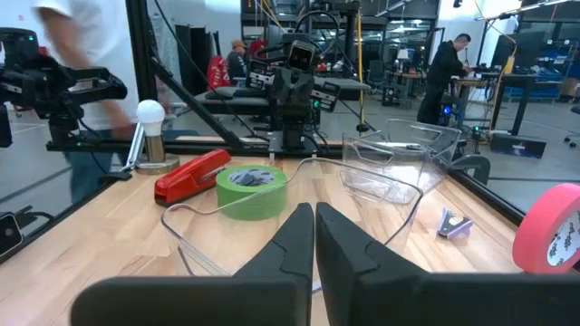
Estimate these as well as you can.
<question>For the green tape roll, is its width over 8.3 in?</question>
<answer>no</answer>
<question>The purple staple remover — depth? In inches, please. Round it. Just the number.</question>
<answer>17</answer>
